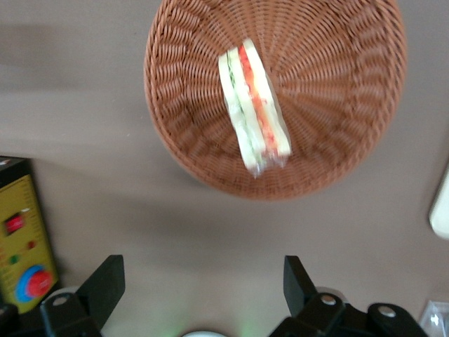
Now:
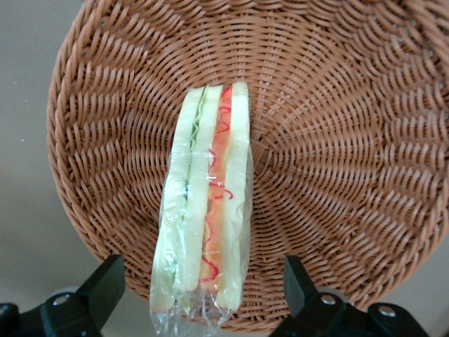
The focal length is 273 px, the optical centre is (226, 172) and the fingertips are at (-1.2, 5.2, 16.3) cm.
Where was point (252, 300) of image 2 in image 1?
[303, 171]
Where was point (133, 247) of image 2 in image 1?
[219, 170]
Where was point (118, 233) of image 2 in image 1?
[208, 163]
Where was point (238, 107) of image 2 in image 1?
[251, 55]
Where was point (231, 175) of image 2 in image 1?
[262, 92]
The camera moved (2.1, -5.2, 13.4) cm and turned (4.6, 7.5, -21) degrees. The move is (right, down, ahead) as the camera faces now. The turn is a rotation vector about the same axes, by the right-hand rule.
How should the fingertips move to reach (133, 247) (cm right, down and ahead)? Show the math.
In image 1: (219, 170)
Lens distortion: small
Without the rotation = (219, 170) rotated by (-4.6, -7.5, 21) degrees = (181, 183)
Shift in y = 183 − 247 = -64 px
Pixels from centre = 183 − 172 = 11 px
Depth = (focal length × move down − pixels from centre × move ahead) / shift = (273 × (-5.2) − 11 × 13.4) / (-64) = (-1419.6 − 147.4) / (-64) = -1567 / (-64) = 24.5 cm
Right of the camera = (x − centre x) × depth / focal length = (133 − 226) × 24.5 / 273 = -8.3 cm
Down from the camera = (y − centre y) × depth / focal length = (247 − 172) × 24.5 / 273 = 6.7 cm
From the fingertips = (right, down, depth) − fingertips = (-8.3, 6.7, 24.5) − (-1.2, 5.2, 16.3) = (-7.1, 1.5, 8.2) cm
If I closed now, would that point be between the fingertips? no
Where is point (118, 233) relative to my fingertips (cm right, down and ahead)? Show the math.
In image 1: (208, 163)
Lens distortion: small
Without the rotation = (208, 163) rotated by (-4.6, -7.5, 21) degrees = (173, 172)
Shift in y = 172 − 233 = -61 px
Pixels from centre = 172 − 172 = 0 px
Depth = (focal length × move down − pixels from centre × move ahead) / shift = (273 × (-5.2) − 0 × 13.4) / (-61) = (-1419.6 − 0) / (-61) = -1419.6 / (-61) = 23.3 cm
Right of the camera = (x − centre x) × depth / focal length = (118 − 226) × 23.3 / 273 = -9.2 cm
Down from the camera = (y − centre y) × depth / focal length = (233 − 172) × 23.3 / 273 = 5.2 cm
From the fingertips = (right, down, depth) − fingertips = (-9.2, 5.2, 23.3) − (-1.2, 5.2, 16.3) = (-8.0, 0.0, 7.0) cm
If I closed now, would that point be between the fingertips? no
